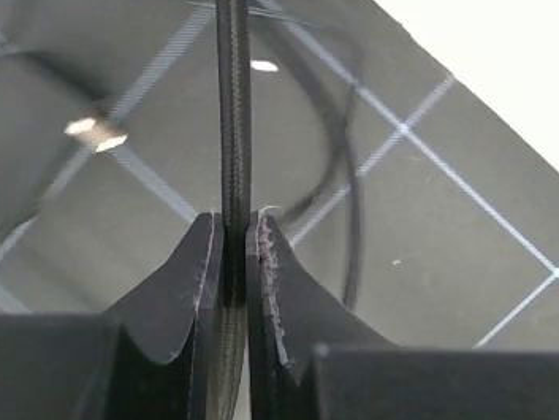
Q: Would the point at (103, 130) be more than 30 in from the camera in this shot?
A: No
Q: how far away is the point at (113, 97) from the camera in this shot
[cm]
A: ~30.7 cm
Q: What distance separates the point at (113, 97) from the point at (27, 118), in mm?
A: ~46 mm
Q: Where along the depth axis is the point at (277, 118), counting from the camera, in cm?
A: ~30.9 cm
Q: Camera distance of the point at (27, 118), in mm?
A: ~309 mm
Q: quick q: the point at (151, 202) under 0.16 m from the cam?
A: No
